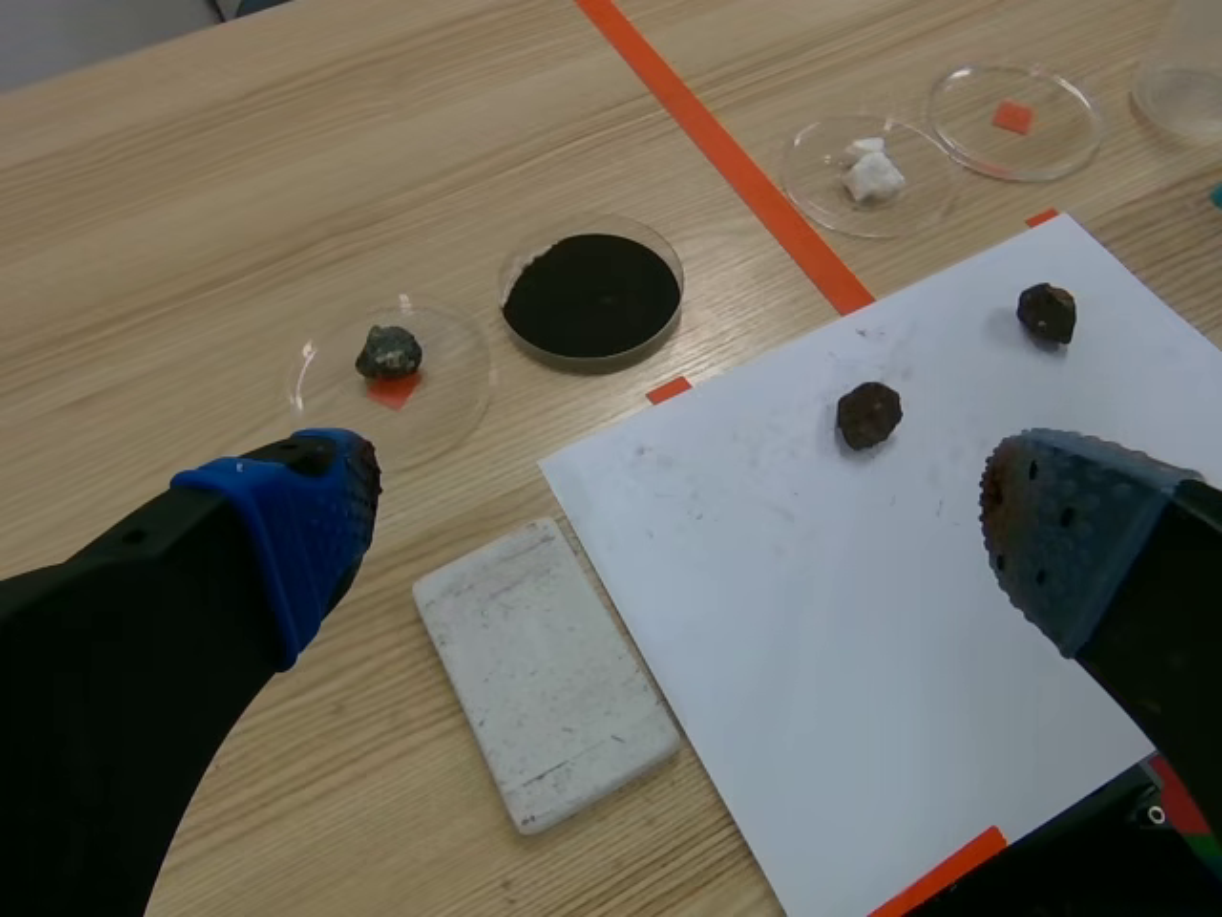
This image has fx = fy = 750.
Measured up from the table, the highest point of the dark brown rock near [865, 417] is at 18 millimetres.
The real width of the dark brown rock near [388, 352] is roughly 27 millimetres.
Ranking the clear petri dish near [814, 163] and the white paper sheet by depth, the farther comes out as the clear petri dish.
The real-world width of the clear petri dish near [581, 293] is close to 87 millimetres.
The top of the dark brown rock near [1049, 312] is 21 millimetres above the table.
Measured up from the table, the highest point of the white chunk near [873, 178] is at 15 millimetres.
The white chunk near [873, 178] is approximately 26 millimetres in width.
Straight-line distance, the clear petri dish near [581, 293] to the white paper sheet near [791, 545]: 157 millimetres.
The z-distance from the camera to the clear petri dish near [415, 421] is 335 millimetres.
